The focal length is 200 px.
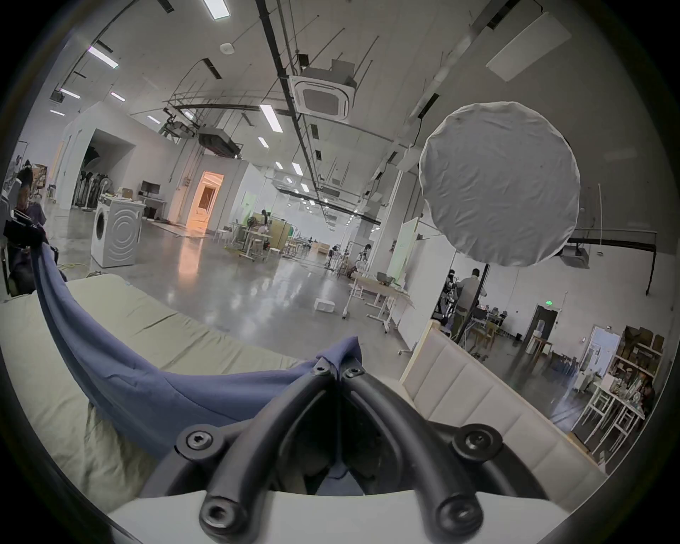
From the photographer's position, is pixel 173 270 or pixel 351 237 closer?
pixel 173 270

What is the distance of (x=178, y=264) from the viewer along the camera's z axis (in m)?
2.773

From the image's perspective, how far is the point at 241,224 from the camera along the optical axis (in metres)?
6.380

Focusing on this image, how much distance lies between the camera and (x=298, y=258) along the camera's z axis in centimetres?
696.1

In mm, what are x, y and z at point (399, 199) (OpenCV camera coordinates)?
(1793, -2223, 5699)

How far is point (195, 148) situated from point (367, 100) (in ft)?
19.901

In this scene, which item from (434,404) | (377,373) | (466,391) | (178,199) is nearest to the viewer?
(466,391)

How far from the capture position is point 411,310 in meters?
3.099

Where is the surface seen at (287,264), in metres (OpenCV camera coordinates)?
(-1.635, -0.257, 6.114)

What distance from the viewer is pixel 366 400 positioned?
7.0 cm

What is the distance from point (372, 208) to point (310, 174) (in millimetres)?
2880

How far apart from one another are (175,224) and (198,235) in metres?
1.398

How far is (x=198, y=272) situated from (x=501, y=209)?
379.5 cm

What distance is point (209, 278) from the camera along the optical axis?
110.44 inches

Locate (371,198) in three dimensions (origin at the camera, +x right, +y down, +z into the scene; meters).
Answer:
(1.184, -2.800, 7.214)

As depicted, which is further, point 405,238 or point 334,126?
point 334,126

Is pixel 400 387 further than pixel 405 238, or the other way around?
pixel 405 238

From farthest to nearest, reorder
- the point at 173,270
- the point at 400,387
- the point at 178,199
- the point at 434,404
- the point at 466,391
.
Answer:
the point at 178,199
the point at 173,270
the point at 400,387
the point at 434,404
the point at 466,391

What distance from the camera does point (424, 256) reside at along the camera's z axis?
3331 millimetres

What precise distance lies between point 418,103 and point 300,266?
558.6 centimetres

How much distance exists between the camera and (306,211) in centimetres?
730.9

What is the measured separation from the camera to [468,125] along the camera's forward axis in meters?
0.601

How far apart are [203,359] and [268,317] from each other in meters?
1.769
